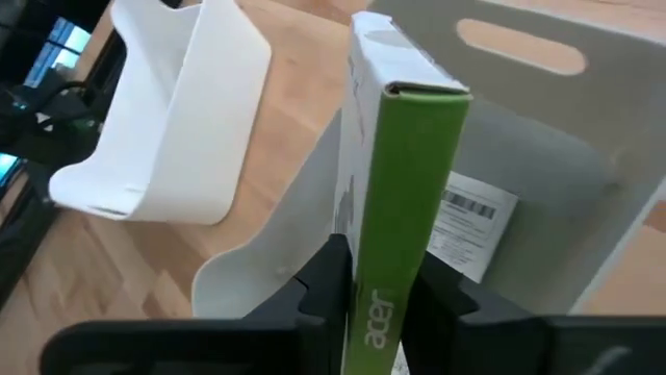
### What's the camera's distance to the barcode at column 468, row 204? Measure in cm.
18.5 cm

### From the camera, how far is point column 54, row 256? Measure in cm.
41.0 cm

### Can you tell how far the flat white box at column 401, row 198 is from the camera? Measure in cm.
6.3 cm

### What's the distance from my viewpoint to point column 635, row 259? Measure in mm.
156 mm

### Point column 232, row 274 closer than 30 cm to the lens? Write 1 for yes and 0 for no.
1

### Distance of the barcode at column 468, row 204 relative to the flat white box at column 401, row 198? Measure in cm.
13.6 cm

